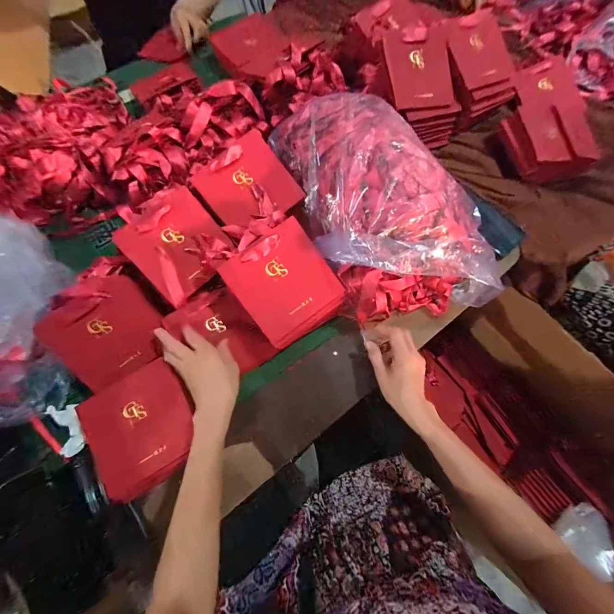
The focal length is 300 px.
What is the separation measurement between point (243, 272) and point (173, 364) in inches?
6.63

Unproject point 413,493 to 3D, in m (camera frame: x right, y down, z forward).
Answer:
(0.179, 0.312, 0.498)

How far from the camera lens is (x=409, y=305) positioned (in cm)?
51.5

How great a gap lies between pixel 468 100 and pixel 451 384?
25.70 inches

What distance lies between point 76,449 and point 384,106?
2.401 feet

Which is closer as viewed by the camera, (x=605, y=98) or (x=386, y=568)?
(x=386, y=568)

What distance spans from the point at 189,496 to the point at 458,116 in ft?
2.656

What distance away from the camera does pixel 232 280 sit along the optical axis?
0.438 m

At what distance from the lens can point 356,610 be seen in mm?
308

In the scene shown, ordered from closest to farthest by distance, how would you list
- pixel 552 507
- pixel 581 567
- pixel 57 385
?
pixel 581 567
pixel 57 385
pixel 552 507

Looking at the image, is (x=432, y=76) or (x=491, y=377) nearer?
(x=432, y=76)

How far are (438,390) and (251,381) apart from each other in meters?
0.526

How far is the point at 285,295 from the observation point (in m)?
0.450

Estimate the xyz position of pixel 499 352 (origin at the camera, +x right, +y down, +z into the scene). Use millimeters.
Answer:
(516, 121, 797)

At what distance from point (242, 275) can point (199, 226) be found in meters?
0.125

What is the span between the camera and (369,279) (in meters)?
0.443

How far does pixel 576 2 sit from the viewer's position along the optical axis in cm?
72.4

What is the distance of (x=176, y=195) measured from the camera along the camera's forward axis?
474 millimetres

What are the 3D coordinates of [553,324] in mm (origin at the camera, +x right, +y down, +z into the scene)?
(500, 35, 603)

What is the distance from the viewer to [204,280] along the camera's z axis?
49.6cm

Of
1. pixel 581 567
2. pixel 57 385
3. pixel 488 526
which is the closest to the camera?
pixel 581 567

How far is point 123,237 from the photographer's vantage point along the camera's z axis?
1.444 ft

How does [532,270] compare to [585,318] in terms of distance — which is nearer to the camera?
[532,270]
